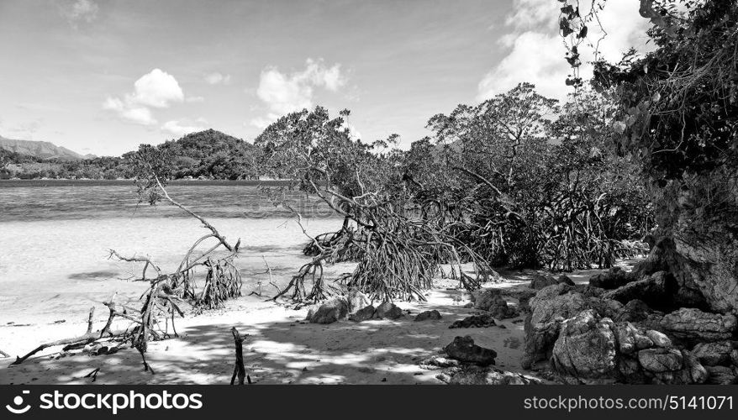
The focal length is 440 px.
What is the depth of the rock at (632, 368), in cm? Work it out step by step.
Opposite edges: (619, 376), (646, 376)
Physical size ~ 21.9 cm
Size in pixels = 646 - 619 = 27 px
Depth = focal length * physical size / size in pixels = 440 * 21.9 / 27 = 356.9 cm
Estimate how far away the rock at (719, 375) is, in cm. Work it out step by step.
Opposite edges: (707, 375), (737, 375)
Physical size ~ 23.8 cm
Size in pixels = 737 - 707 = 30 px
Depth = focal length * physical size / size in pixels = 440 * 23.8 / 30 = 349.1 cm
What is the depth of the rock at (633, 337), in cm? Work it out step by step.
Opposite edges: (616, 341), (653, 342)
Physical size ~ 30.4 cm
Size in pixels = sqrt((653 - 616)**2 + (342 - 341)**2) = 37 px
Depth = focal length * physical size / size in pixels = 440 * 30.4 / 37 = 361.5 cm
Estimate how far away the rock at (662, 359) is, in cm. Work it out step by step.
Opposite edges: (637, 360), (683, 358)
Physical size ~ 36.3 cm
Size in pixels = sqrt((683 - 637)**2 + (360 - 358)**2) = 46 px
Depth = focal length * physical size / size in pixels = 440 * 36.3 / 46 = 347.2 cm
